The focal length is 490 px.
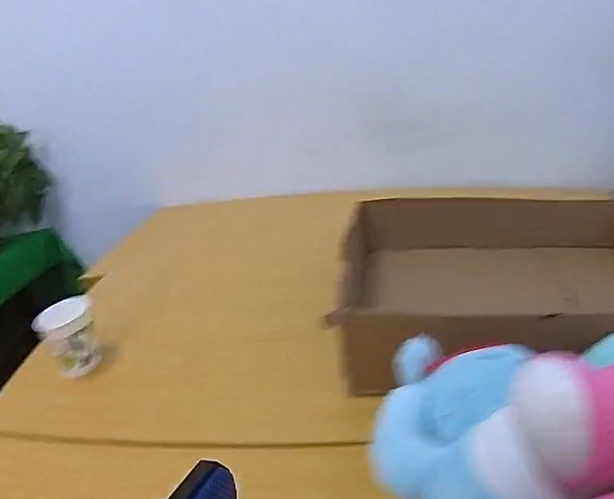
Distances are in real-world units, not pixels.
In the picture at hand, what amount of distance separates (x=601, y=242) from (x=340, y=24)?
0.64 meters

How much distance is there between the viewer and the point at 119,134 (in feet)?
3.34

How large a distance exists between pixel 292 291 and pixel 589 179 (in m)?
0.76

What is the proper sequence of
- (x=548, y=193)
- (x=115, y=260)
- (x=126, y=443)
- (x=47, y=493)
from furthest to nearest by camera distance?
(x=548, y=193)
(x=115, y=260)
(x=126, y=443)
(x=47, y=493)

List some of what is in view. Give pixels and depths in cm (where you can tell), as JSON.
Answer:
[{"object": "paper cup", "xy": [72, 334], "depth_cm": 45.4}, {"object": "light blue plush toy", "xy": [464, 463]}, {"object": "open cardboard box", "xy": [534, 282], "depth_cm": 54.6}]

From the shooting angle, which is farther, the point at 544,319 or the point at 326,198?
the point at 326,198

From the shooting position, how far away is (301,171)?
101.9cm

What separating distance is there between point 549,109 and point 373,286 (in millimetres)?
642

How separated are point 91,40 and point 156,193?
39.7 cm

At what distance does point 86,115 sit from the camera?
1007mm

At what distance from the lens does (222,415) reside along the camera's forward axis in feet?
1.32

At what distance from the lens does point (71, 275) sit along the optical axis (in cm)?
113.1

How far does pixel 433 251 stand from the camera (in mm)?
651

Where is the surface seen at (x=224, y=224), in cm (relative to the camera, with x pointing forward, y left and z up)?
(89.7, 15.6, 4.8)

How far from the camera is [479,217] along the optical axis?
63.1cm

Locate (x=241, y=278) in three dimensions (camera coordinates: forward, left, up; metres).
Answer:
(0.662, 0.091, -0.038)

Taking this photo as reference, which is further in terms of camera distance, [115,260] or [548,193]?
[548,193]

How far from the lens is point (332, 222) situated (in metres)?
0.84
